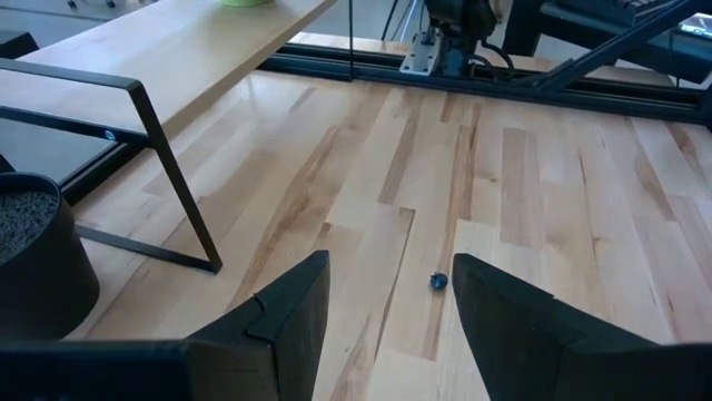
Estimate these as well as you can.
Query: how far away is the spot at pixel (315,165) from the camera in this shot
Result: Roughly 0.440 m from the viewpoint.
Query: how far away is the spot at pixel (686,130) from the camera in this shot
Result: Roughly 0.491 m from the viewpoint.
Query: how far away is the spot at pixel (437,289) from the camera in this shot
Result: Roughly 0.314 m from the viewpoint.
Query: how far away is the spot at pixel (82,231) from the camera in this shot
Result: Roughly 0.363 m from the viewpoint.
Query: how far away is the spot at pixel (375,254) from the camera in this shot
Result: Roughly 0.342 m from the viewpoint.
